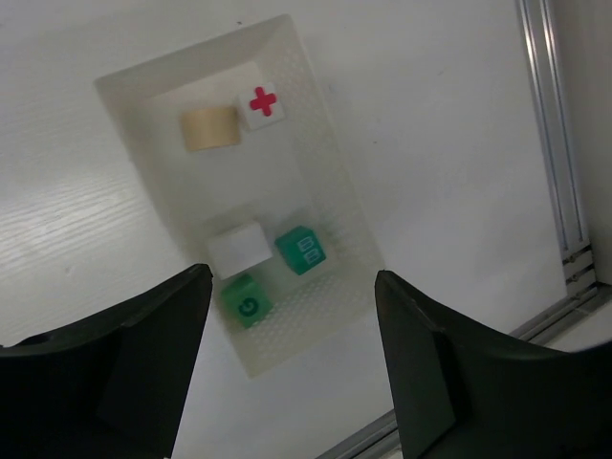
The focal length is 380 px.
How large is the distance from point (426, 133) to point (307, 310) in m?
0.21

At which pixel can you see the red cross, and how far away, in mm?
(262,103), 284 mm

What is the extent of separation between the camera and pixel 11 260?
0.889 feet

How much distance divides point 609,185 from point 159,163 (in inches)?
20.76

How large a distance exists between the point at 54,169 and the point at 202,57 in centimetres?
13.8

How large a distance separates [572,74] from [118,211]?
52.5cm

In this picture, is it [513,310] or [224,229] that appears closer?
[224,229]

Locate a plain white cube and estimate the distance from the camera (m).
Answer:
[237, 251], 0.304 m

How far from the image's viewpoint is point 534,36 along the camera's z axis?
410 millimetres

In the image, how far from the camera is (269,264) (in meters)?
0.34

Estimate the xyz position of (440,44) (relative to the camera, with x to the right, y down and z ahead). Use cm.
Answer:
(13.2, -18.5, 36.6)

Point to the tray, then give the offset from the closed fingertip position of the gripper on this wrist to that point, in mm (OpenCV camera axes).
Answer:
(334, 183), offset (27, -54, 136)

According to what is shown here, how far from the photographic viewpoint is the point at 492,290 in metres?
0.43

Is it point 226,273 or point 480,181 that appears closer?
point 226,273

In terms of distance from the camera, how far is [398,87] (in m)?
0.36

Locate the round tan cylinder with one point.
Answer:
(210, 127)

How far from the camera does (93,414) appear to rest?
69 mm

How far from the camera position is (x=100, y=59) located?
271 millimetres

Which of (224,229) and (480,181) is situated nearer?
(224,229)

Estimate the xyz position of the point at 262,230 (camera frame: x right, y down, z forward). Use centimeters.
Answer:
(-3.8, -0.2, 33.2)

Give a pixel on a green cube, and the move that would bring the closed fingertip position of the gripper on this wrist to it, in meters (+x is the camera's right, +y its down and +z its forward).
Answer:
(247, 300), offset (-0.042, 0.039, 0.157)

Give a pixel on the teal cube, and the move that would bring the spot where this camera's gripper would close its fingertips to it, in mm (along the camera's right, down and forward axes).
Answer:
(302,249), offset (3, -3, 162)

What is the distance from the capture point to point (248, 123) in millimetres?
290
